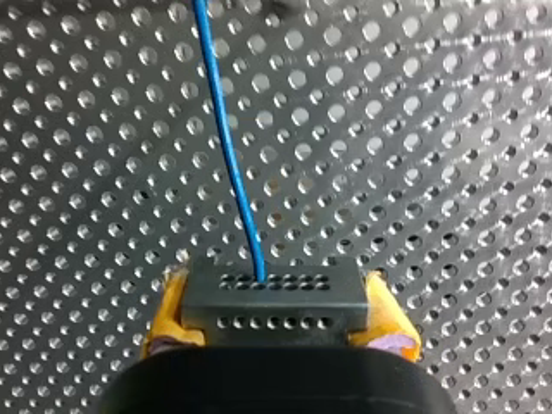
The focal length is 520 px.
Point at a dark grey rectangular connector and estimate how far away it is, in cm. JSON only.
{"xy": [297, 309], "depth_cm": 11.2}
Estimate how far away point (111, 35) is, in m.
0.282
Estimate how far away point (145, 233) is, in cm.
32.2
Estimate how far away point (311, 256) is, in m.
0.316
